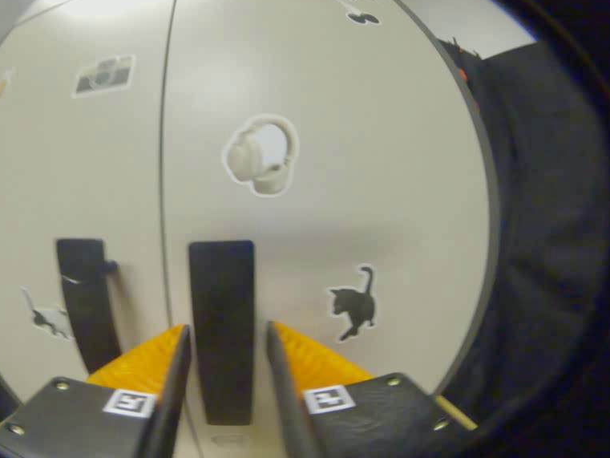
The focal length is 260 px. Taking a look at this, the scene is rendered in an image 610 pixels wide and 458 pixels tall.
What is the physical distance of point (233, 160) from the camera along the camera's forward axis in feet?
0.45

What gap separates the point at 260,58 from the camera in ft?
0.46

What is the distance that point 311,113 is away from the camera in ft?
0.49

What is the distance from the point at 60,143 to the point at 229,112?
0.12 metres

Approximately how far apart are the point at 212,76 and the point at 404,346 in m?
0.26

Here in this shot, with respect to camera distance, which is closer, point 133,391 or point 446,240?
point 133,391

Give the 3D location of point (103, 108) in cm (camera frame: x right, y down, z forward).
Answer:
(-12.6, -9.4, 11.3)

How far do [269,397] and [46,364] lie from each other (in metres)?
0.20

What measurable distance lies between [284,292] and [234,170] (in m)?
0.09

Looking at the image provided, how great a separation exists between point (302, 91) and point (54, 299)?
9.56 inches

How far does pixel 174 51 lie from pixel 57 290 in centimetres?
21.7

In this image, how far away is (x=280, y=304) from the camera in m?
0.15

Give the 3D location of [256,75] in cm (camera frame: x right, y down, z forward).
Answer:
(-2.3, -11.3, 13.9)

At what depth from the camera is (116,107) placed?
11.6 centimetres

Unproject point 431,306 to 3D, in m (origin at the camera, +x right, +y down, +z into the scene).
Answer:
(0.106, 0.067, 0.179)

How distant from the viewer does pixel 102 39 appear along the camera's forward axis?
10.3 centimetres

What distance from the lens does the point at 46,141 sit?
101 millimetres

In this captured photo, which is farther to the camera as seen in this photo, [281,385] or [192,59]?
[192,59]

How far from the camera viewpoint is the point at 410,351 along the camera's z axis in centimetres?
18.0

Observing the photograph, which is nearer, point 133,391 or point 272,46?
point 133,391

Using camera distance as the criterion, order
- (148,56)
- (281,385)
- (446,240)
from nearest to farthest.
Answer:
1. (281,385)
2. (148,56)
3. (446,240)

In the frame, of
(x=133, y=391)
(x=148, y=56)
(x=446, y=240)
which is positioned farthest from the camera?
(x=446, y=240)

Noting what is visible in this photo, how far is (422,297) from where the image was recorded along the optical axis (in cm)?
17.6
